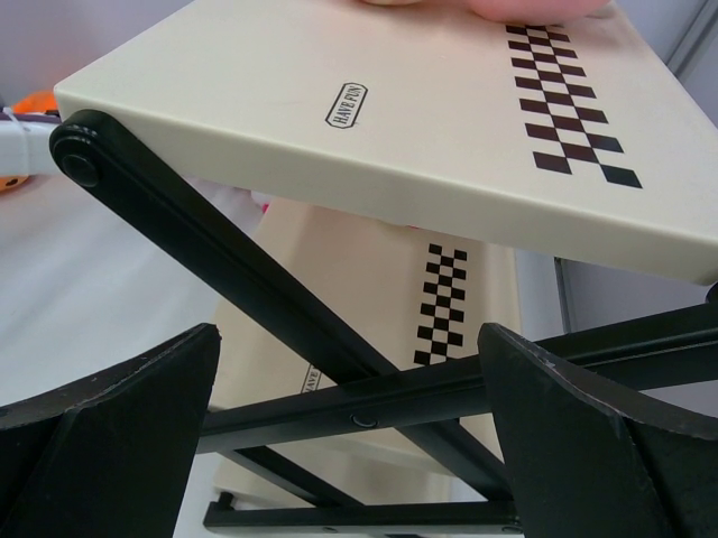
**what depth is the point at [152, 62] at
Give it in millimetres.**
~157 mm

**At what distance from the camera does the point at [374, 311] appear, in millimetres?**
~356 mm

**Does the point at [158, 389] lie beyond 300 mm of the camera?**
no

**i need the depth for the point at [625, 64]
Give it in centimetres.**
~22.7 cm

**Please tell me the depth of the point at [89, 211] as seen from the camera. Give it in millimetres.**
~713 mm

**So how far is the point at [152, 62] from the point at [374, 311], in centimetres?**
~24.2 cm

